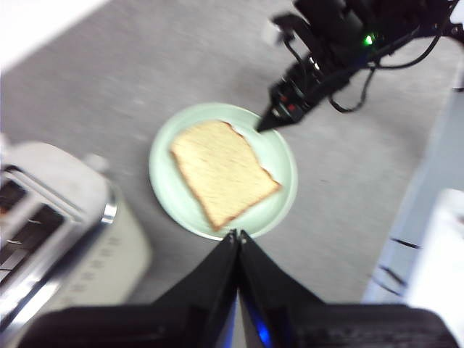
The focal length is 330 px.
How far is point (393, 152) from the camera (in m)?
0.585
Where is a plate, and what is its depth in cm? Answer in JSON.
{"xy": [175, 196], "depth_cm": 49.0}
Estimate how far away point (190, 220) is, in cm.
48.0
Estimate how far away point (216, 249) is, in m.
0.111
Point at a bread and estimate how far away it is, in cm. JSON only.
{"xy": [218, 164], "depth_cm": 50.6}
